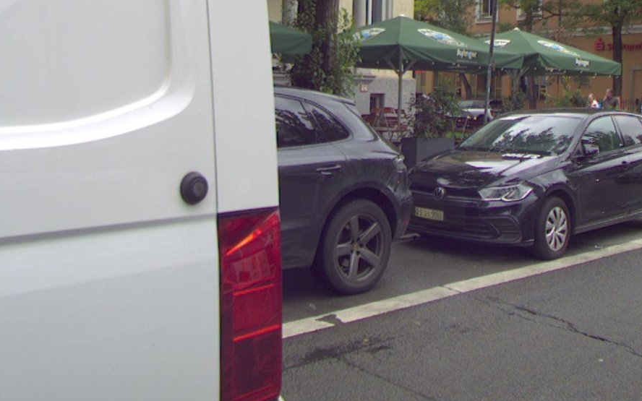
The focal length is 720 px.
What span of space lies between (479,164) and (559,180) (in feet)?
2.58

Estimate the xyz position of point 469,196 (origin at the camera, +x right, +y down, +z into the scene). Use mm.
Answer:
(1436, -40, 6933)

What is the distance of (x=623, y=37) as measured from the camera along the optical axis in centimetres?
3208

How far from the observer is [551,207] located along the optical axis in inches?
267

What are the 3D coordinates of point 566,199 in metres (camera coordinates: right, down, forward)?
(2.41, -0.02, 7.03)

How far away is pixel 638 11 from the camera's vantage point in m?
32.4

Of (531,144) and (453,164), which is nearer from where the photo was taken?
(453,164)

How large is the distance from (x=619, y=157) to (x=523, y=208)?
1.71 metres

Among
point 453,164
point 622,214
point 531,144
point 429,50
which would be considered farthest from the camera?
point 429,50

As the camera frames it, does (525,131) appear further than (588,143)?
Yes

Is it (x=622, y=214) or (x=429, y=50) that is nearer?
(x=622, y=214)

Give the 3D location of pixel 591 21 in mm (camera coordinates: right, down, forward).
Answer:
(14207, -9022, 36479)

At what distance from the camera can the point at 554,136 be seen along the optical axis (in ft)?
28.1

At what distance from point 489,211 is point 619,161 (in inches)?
76.0

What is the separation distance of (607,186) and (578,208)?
448mm

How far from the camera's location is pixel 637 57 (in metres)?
34.7

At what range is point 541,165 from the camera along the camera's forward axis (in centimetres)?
693

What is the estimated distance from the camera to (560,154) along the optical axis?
23.6ft

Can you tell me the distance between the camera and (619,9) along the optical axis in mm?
31818

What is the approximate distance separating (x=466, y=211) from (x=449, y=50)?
6.46 m

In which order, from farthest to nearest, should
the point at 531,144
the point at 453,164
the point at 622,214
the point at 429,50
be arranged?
1. the point at 429,50
2. the point at 531,144
3. the point at 622,214
4. the point at 453,164

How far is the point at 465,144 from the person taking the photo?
8.26m

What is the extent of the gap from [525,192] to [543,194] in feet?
0.58
